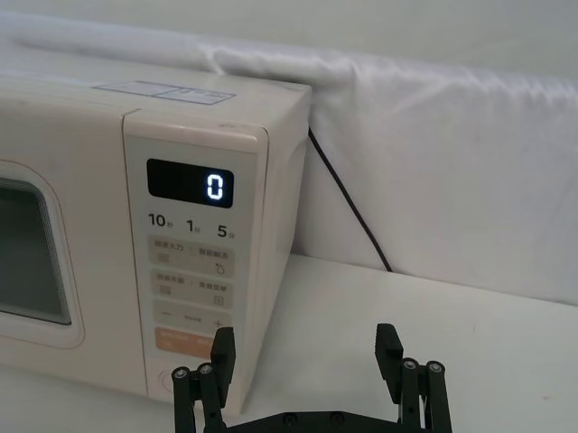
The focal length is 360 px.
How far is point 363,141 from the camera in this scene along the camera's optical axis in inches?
18.46

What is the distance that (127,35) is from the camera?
0.461 meters

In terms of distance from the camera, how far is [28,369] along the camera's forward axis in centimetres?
31.5

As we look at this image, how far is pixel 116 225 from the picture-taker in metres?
0.231

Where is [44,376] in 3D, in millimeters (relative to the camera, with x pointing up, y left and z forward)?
(-148, 228, 330)

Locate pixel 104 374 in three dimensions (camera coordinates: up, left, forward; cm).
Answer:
(-13.3, 15.7, 30.0)

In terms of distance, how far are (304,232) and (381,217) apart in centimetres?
11.8

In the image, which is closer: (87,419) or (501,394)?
(87,419)

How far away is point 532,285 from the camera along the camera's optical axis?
518mm

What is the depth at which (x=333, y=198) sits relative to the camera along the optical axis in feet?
1.695

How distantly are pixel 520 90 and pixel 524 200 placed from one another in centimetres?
14.3

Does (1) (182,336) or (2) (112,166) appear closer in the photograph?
(2) (112,166)

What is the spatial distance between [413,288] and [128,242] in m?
0.417

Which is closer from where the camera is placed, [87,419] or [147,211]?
[147,211]

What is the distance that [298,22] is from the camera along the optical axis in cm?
52.1

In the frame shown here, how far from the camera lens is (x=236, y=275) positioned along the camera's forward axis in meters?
0.233

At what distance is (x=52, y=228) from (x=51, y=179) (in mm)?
39

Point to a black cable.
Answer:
[354,208]
